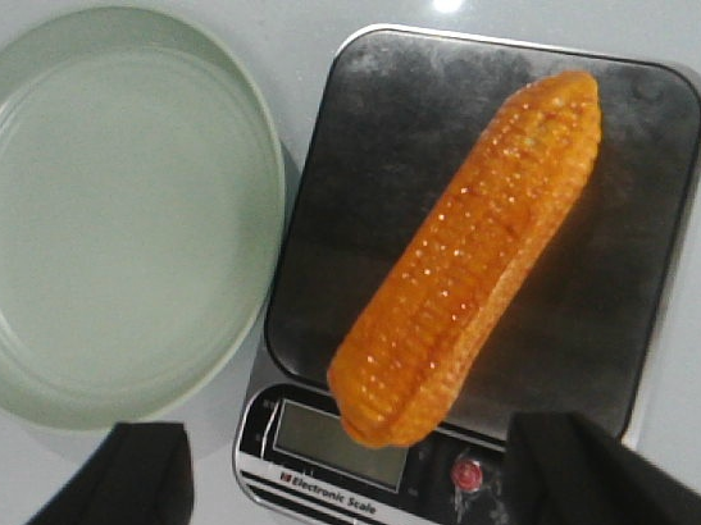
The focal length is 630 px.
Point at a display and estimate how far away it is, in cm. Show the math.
Pixel: (337, 442)
Opposite edges: (278, 422), (403, 468)
Apparent size = √((403 − 278)² + (468 − 422)²) = 133 px
Actual size ≈ 5.4 cm
Depth = focal length × actual size / apparent size = 630 × 5.4 / 133 = 25.6 cm
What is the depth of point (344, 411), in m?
0.202
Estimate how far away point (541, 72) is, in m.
0.227
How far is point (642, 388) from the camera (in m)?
0.213
